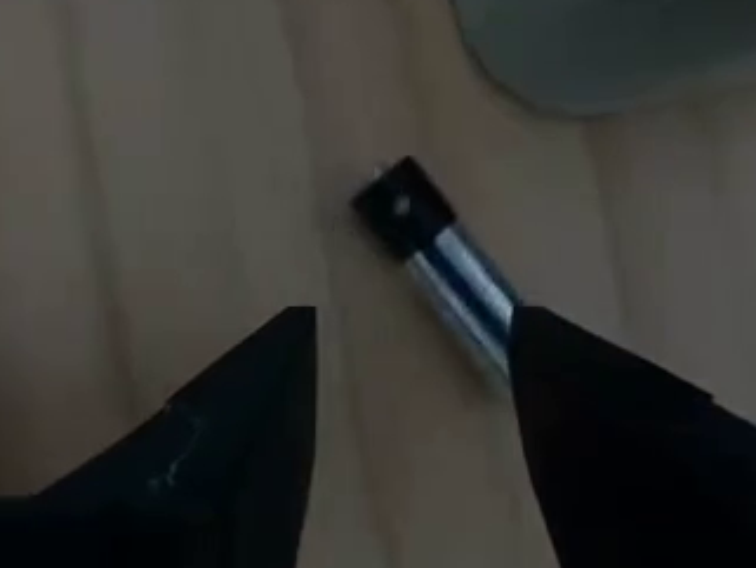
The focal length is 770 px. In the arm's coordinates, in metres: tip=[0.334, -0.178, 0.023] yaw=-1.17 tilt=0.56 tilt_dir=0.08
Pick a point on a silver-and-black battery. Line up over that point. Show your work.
Silver-and-black battery: at (434, 260)
Where the gripper would land: (367, 338)
Gap right in the picture ≈ 0.012 m
Gap up in the picture ≈ 0.015 m
Picture right, in the arm's axes = (cos(yaw), sin(yaw)) = (cos(-1.17), sin(-1.17)) = (0.390, -0.921)
Picture up, in the arm's axes = (-sin(yaw), cos(yaw)) = (0.921, 0.390)
Move = gap right * picture right + gap up * picture up = 0.012 * (0.390, -0.921) + 0.015 * (0.921, 0.390) = (0.018, -0.005) m
Target = tip + move = (0.334, -0.178) + (0.018, -0.005) = (0.352, -0.183) m
Distance to move = sqrt(0.018^2 + (-0.005)^2) = 0.019 m
Lined up to begin with (within 0.02 m)? 0.019 < 0.02, so yes
